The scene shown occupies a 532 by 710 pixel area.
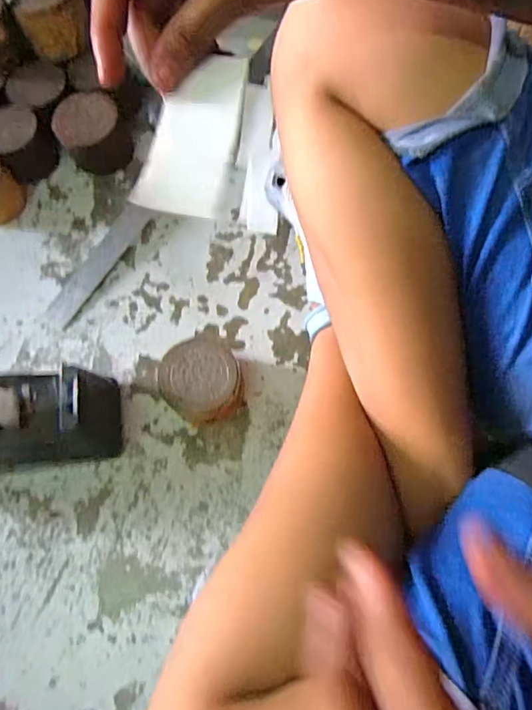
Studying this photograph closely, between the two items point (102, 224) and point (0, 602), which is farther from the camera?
point (102, 224)

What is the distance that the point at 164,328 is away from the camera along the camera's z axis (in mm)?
538

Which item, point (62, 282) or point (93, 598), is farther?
point (62, 282)

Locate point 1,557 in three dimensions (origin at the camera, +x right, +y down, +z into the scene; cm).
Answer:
(-23.2, 18.2, 47.9)

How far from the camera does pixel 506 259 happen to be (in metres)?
0.347

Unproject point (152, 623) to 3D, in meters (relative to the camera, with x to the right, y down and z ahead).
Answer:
(-0.095, 0.233, 0.453)

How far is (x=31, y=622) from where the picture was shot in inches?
18.09

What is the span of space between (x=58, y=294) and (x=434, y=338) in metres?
0.390

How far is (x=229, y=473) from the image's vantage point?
488 millimetres

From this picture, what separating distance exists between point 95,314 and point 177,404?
156 mm

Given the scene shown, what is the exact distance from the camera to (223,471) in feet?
1.602

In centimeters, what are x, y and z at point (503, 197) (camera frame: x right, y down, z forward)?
(15.7, -10.2, 33.2)

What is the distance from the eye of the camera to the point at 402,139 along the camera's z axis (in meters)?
0.338

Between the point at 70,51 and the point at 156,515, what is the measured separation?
0.500 meters

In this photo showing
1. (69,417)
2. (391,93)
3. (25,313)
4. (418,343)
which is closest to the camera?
(391,93)

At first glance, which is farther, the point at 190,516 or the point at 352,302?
the point at 190,516

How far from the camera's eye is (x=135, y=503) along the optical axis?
486 mm

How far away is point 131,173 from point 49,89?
0.402ft

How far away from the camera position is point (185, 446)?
0.498 metres

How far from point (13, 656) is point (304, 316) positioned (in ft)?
1.292

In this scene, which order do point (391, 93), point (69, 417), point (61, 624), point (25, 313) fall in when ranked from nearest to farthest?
point (391, 93), point (69, 417), point (61, 624), point (25, 313)

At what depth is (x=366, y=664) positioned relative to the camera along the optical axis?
0.423 feet

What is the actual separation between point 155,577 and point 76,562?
0.235 feet
